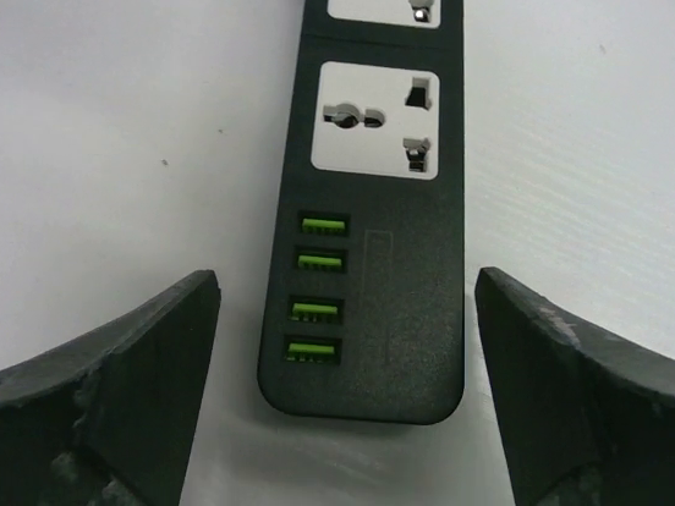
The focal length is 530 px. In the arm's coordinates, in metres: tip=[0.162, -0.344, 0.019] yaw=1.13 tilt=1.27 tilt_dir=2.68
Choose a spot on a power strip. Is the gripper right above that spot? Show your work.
Power strip: at (362, 344)
Where the gripper would land: (347, 280)
Offset right in the image ≈ 0.003 m
Offset up in the image ≈ -0.021 m
Image right, in the arm's axes = (cos(yaw), sin(yaw)) = (cos(1.13), sin(1.13)) = (0.427, 0.904)
Image up, in the arm's axes = (-sin(yaw), cos(yaw)) = (-0.904, 0.427)
Move = offset right × image right + offset up × image up = 0.003 × (0.427, 0.904) + (-0.021) × (-0.904, 0.427) = (0.020, -0.006) m
Target = tip + move = (0.162, -0.344) + (0.020, -0.006) = (0.182, -0.350) m
Length of the move = √(0.020² + (-0.006)²) = 0.021 m
Lined up (within 0.02 m)? 0.021 ≥ 0.02, so no
